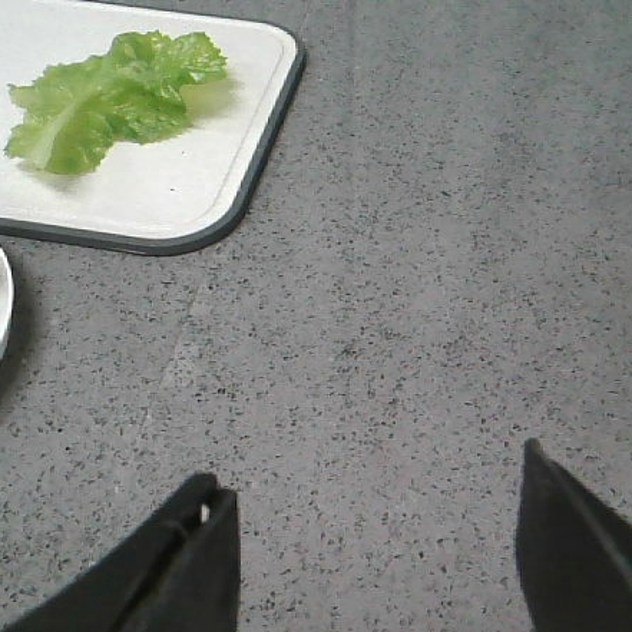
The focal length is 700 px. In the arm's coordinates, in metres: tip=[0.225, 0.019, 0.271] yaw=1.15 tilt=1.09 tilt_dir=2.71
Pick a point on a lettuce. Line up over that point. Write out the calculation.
Lettuce: at (108, 99)
Where the gripper would land: below the image
Error right in the image ≈ -0.156 m
Error up in the image ≈ 0.340 m
Image right, in the arm's axes = (cos(yaw), sin(yaw)) = (cos(1.15), sin(1.15)) = (0.408, 0.913)
Image up, in the arm's axes = (-sin(yaw), cos(yaw)) = (-0.913, 0.408)
Move = error right · image right + error up · image up = -0.156 · (0.408, 0.913) + 0.340 · (-0.913, 0.408) = (-0.374, -0.004) m
Goal = tip + move = (0.225, 0.019) + (-0.374, -0.004) = (-0.149, 0.015) m
Length of the move = √((-0.374)² + (-0.004)²) = 0.374 m
Lined up already (within 0.02 m)? 0.374 ≥ 0.02, so no
